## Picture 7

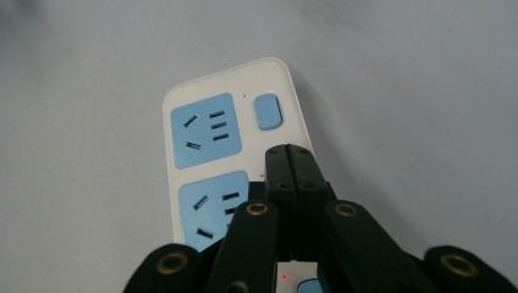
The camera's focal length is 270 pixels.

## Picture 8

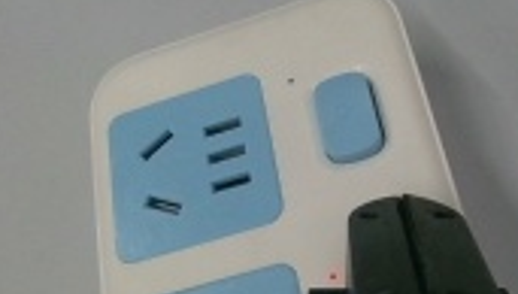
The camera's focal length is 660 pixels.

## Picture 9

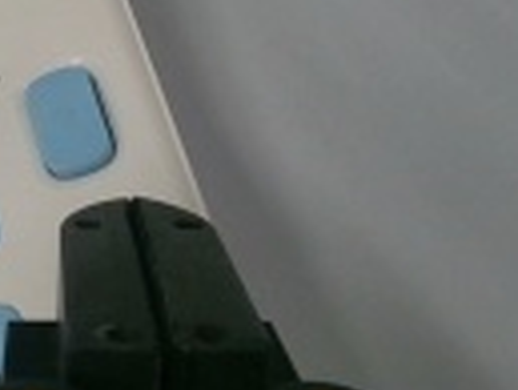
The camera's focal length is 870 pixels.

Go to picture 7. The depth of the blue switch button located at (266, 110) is 12.6cm.
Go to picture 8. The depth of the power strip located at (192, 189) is 13.0cm.
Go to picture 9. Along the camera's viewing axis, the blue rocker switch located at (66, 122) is 13.3cm out.
